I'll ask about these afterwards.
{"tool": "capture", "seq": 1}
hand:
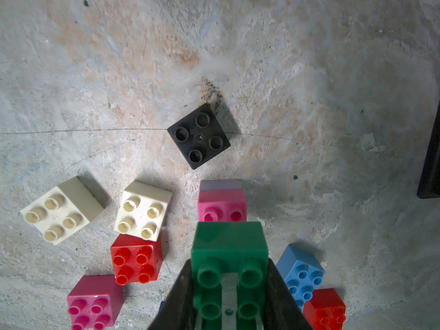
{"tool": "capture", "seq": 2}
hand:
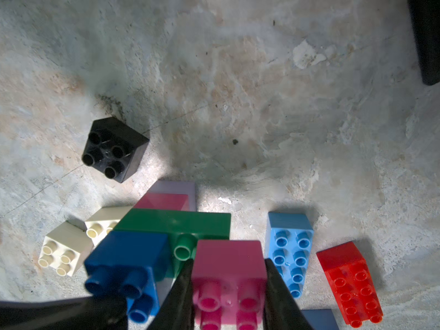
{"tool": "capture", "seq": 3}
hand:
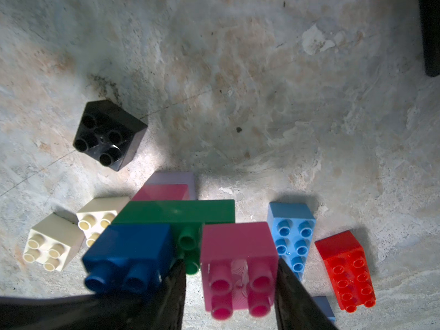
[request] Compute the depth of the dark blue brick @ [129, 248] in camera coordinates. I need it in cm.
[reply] 8.0cm
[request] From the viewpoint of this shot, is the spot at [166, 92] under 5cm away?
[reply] no
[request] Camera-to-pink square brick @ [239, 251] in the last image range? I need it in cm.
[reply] 7.4cm
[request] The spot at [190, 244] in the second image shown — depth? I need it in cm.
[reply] 9.5cm
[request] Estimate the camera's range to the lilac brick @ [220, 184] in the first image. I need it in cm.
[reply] 14.4cm
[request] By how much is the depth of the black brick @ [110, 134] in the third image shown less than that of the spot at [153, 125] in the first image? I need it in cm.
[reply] 2.4cm
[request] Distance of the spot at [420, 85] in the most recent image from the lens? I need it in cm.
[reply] 11.7cm
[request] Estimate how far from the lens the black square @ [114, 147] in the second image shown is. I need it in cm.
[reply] 12.3cm
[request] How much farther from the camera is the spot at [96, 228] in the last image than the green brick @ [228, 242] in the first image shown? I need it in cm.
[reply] 6.6cm
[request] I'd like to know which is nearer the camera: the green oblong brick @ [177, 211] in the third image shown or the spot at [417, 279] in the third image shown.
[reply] the green oblong brick @ [177, 211] in the third image shown
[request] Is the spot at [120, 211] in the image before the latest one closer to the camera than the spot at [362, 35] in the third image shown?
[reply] no
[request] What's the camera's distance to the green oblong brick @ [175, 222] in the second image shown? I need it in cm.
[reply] 10.5cm
